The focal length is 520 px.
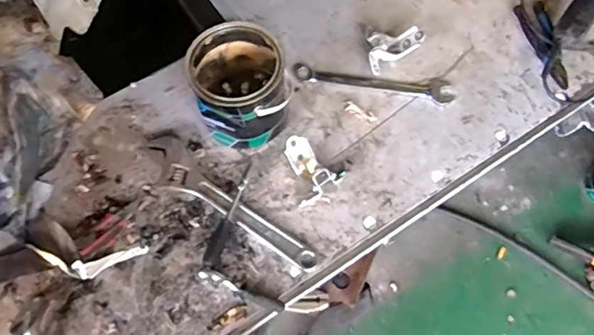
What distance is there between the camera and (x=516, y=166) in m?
1.528

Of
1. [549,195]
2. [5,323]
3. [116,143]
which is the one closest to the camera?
[5,323]

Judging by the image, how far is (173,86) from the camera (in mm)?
1004

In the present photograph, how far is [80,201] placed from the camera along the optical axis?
911 mm

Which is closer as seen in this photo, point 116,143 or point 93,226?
point 93,226

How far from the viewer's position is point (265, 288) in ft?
2.759

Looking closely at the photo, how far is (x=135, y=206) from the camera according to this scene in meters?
0.892

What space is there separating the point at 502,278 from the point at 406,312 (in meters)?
0.276

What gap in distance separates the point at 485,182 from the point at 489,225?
0.399ft

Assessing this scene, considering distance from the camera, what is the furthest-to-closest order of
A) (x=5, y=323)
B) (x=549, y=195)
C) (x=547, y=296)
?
(x=549, y=195) > (x=547, y=296) > (x=5, y=323)

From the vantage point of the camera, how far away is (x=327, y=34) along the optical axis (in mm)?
1046

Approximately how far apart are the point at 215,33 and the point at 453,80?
0.459m

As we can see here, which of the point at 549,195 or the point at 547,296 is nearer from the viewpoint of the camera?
the point at 547,296

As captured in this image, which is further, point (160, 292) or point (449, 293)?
point (449, 293)

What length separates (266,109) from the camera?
0.836 metres

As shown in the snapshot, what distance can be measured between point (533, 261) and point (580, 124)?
0.395 meters

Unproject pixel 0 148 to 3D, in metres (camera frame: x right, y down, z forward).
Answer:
(-0.242, -0.015, 0.426)

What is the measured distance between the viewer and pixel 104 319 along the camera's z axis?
82.7 cm

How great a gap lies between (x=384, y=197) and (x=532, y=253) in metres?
0.745

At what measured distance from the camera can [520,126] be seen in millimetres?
962

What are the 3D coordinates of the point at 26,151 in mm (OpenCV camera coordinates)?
(-248, -15, 480)

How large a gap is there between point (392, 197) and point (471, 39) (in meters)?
0.385

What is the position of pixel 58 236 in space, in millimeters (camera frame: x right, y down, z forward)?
(-266, 77, 582)
